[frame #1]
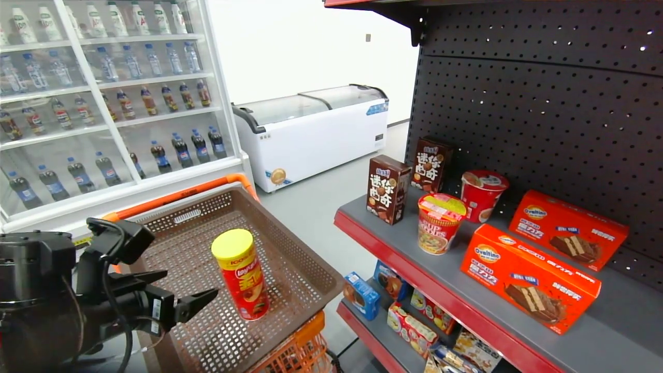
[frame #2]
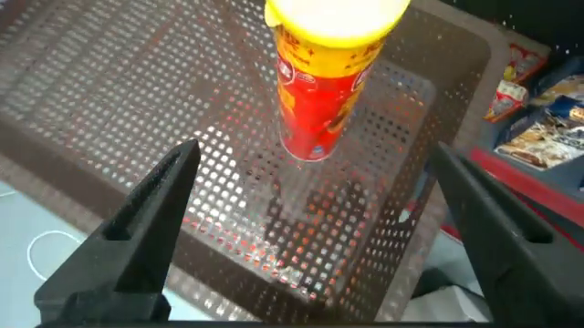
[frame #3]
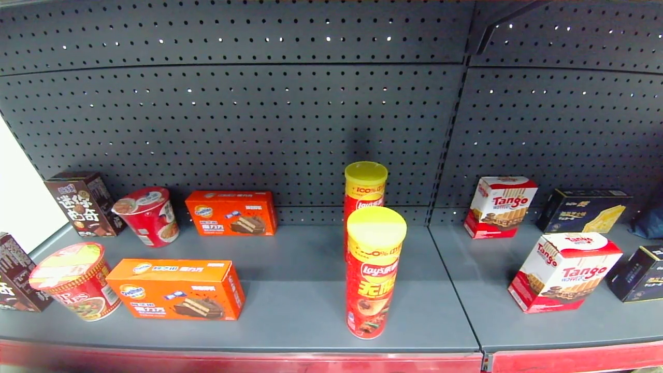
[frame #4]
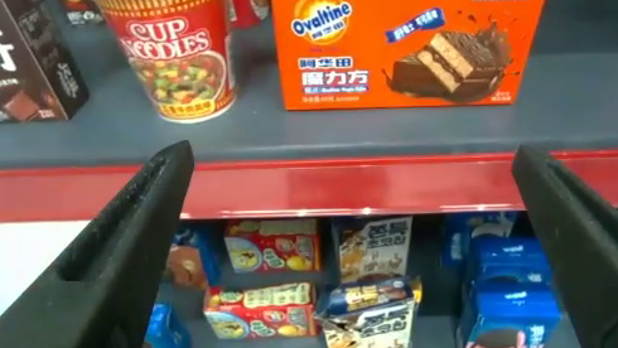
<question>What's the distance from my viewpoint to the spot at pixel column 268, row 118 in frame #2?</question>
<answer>Roughly 36.1 cm from the viewpoint.</answer>
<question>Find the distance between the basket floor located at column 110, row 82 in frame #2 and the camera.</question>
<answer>Looks like 36.3 cm.</answer>
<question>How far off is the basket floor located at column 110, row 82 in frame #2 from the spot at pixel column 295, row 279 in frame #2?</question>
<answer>That's roughly 31.8 cm.</answer>
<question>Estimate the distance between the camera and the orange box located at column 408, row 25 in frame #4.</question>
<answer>27.5 cm.</answer>
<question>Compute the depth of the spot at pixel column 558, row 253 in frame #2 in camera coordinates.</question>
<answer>7.5 cm or so.</answer>
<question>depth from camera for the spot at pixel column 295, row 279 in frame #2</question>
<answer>The camera is 31.6 cm from the spot at pixel column 295, row 279 in frame #2.</answer>
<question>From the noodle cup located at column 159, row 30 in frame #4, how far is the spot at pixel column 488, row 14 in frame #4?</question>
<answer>~21.1 cm</answer>
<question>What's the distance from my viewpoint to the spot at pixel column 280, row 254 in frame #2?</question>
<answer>That's 32.3 cm.</answer>
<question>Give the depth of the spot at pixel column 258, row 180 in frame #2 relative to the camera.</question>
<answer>Estimated at 34.4 cm.</answer>
